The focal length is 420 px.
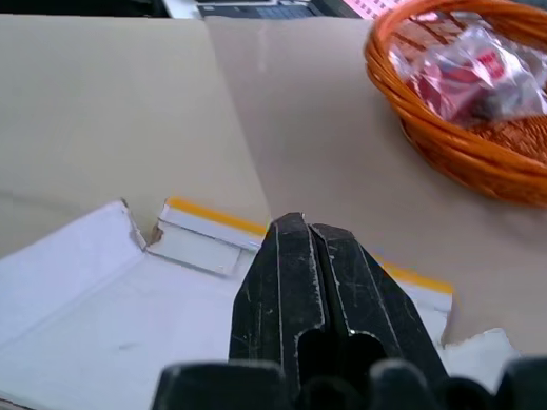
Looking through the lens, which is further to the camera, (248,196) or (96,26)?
(96,26)

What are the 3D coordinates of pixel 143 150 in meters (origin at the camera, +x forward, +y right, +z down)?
(0.299, -0.093, -0.039)

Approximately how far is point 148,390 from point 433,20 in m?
0.40

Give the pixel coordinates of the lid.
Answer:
(104, 311)

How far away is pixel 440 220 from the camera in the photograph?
0.962ft

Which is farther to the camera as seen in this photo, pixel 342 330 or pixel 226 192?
pixel 226 192

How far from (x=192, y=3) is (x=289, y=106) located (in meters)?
0.48

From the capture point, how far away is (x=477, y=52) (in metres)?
0.35

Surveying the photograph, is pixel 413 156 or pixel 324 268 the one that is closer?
pixel 324 268

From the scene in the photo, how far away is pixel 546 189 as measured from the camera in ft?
0.81

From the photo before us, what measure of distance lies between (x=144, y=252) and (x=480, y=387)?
0.659 ft

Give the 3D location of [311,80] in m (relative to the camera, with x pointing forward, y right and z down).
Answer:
(0.404, 0.037, -0.120)

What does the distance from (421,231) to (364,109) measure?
0.476 feet

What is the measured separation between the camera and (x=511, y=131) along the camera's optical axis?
1.161 ft

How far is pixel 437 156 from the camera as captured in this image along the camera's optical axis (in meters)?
0.30

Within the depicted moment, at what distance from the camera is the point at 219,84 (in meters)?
0.38

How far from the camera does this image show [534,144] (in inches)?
13.78

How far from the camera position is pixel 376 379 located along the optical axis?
6.0 cm
